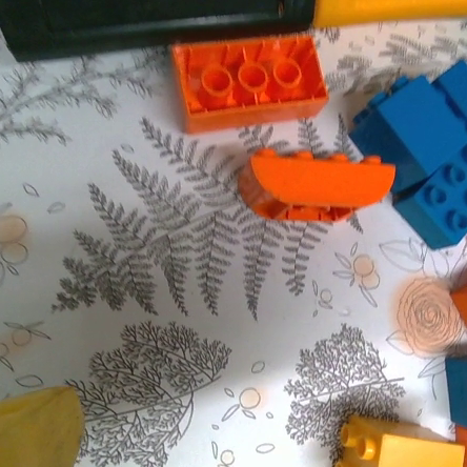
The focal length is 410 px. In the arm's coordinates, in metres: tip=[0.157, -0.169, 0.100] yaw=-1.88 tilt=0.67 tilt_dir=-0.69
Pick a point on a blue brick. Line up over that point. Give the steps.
Blue brick: pixel (447, 204)
Where the gripper would land: (227, 364)
Gap right in the picture ≈ 0.102 m
Gap up in the picture ≈ 0.071 m
Picture right, in the arm's axes = (cos(yaw), sin(yaw)) = (cos(-1.88), sin(-1.88)) = (-0.304, -0.953)
Picture up, in the arm's axes = (-sin(yaw), cos(yaw)) = (0.953, -0.304)
Move = gap right × picture right + gap up × picture up = 0.102 × (-0.304, -0.953) + 0.071 × (0.953, -0.304) = (0.037, -0.119) m
Goal = tip + move = (0.157, -0.169) + (0.037, -0.119) = (0.194, -0.288) m
Distance to move = √(0.037² + (-0.119)²) = 0.125 m
Lined up before moving (within 0.02 m)? 0.125 ≥ 0.02, so no
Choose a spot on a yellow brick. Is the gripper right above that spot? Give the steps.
Yellow brick: pixel (396, 463)
Where the gripper would land: (227, 364)
Gap right in the picture ≈ 0.062 m
Gap up in the picture ≈ -0.038 m
Picture right, in the arm's axes = (cos(yaw), sin(yaw)) = (cos(-1.88), sin(-1.88)) = (-0.304, -0.953)
Picture up, in the arm's axes = (-sin(yaw), cos(yaw)) = (0.953, -0.304)
Move = gap right × picture right + gap up × picture up = 0.062 × (-0.304, -0.953) + (-0.038) × (0.953, -0.304) = (-0.055, -0.048) m
Goal = tip + move = (0.157, -0.169) + (-0.055, -0.048) = (0.102, -0.217) m
Distance to move = √((-0.055)² + (-0.048)²) = 0.073 m
Lined up (within 0.02 m)? 0.073 ≥ 0.02, so no
